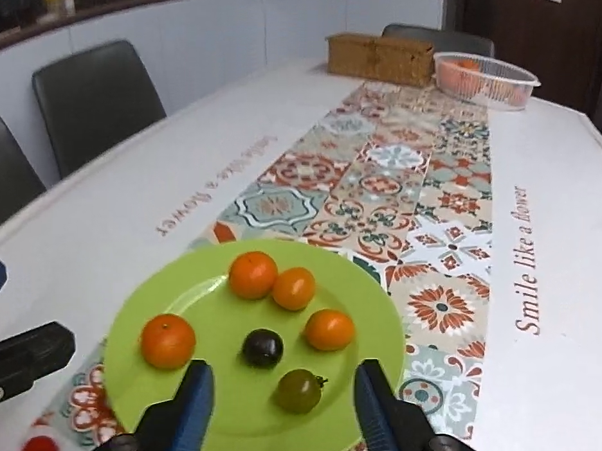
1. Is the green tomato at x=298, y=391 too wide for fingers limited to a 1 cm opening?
yes
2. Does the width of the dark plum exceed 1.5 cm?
yes
